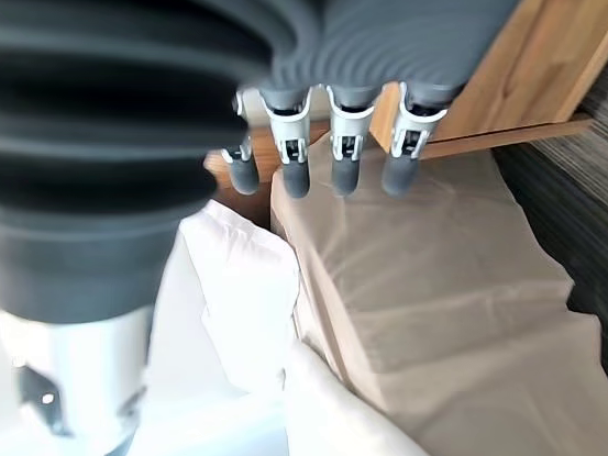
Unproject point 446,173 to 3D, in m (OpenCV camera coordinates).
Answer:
(0.296, -0.113, 0.740)

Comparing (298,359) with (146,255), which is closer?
(146,255)

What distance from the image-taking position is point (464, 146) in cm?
61.9

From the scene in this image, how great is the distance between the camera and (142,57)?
0.05 m

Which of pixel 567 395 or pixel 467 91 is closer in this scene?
pixel 567 395

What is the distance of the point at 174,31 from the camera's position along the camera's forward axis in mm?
50

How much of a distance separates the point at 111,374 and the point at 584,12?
0.73 metres

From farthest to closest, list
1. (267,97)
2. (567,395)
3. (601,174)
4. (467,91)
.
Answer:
(601,174) → (467,91) → (567,395) → (267,97)

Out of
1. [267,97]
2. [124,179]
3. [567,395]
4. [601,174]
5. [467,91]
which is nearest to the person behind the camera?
[124,179]

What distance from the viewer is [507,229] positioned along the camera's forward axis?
0.66 meters

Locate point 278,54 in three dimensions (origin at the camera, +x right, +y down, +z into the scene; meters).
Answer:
(-0.005, -0.033, 0.068)

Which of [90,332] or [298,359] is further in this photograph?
[298,359]

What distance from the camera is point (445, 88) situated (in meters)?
0.10

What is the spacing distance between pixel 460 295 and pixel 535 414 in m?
0.18

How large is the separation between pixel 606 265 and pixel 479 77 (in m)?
0.47

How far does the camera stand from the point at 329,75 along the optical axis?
0.08 metres

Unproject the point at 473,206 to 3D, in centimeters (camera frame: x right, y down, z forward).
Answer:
(32.6, -4.1, 68.6)

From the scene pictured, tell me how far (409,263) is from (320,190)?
0.23 metres

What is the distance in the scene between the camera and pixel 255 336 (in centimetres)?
92.3

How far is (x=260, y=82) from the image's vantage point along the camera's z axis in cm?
6.8

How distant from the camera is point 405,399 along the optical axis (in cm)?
46.8

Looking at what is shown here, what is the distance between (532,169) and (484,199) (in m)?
0.22

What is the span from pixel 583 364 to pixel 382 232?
0.35m
